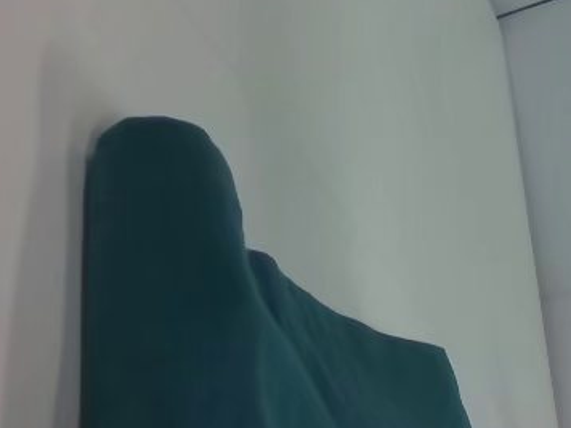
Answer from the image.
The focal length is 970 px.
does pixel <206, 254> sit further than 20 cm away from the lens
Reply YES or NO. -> YES.
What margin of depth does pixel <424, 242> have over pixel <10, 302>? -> About 37.6 cm.
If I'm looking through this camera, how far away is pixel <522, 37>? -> About 115.8 cm.
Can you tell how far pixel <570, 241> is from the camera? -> About 100.3 cm.
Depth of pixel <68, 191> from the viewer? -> About 28.6 cm.
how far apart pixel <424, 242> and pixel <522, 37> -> About 60.9 cm.
